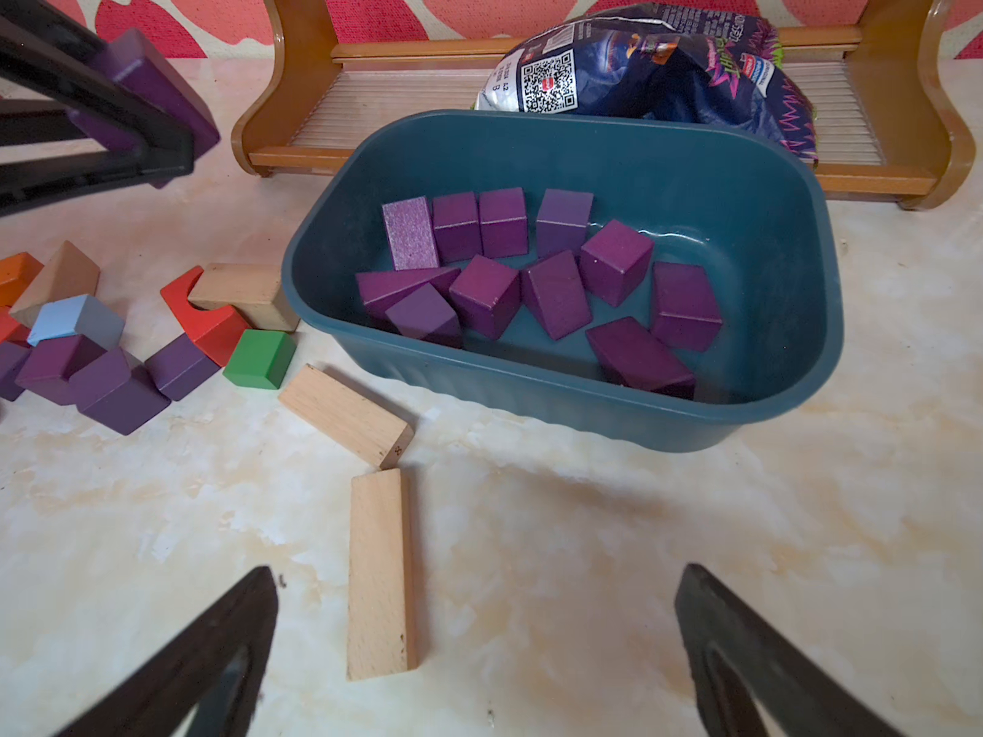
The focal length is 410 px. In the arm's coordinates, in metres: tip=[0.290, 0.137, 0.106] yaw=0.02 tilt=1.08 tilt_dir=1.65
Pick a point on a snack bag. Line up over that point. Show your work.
Snack bag: pixel (665, 63)
Where the gripper would land: (502, 625)
Gap right in the image ≈ 0.108 m
Gap up in the image ≈ 0.251 m
Image right, in the arm's axes = (cos(yaw), sin(yaw)) = (cos(0.02), sin(0.02)) = (1.000, 0.020)
Image up, in the arm's axes = (-sin(yaw), cos(yaw)) = (-0.020, 1.000)
Move = gap right × image right + gap up × image up = 0.108 × (1.000, 0.020) + 0.251 × (-0.020, 1.000) = (0.103, 0.253) m
Goal = tip + move = (0.290, 0.137) + (0.103, 0.253) = (0.393, 0.390) m
Distance to move = √(0.103² + 0.253²) = 0.273 m
Lined up before the move (within 0.02 m)? 0.273 ≥ 0.02, so no
